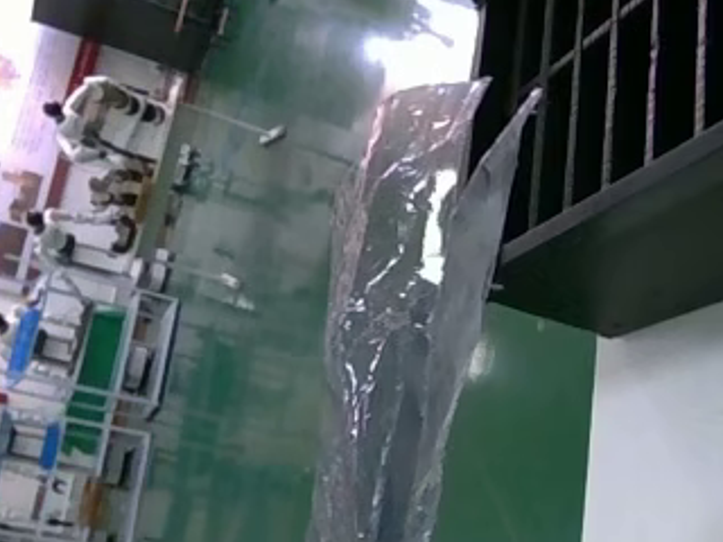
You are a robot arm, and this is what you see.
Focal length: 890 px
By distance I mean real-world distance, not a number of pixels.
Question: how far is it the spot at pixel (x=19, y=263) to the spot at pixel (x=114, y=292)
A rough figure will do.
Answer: approx. 1.1 meters

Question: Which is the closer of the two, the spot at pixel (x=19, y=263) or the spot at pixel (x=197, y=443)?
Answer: the spot at pixel (x=197, y=443)

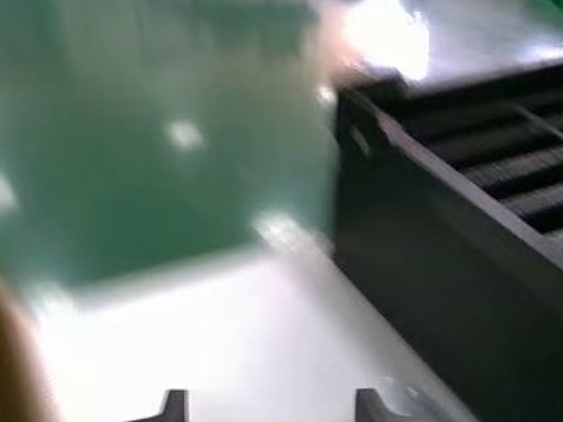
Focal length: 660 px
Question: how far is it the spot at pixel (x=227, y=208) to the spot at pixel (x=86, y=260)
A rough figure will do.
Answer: approx. 0.5 meters

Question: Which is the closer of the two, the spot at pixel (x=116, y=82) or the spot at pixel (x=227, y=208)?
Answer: the spot at pixel (x=227, y=208)

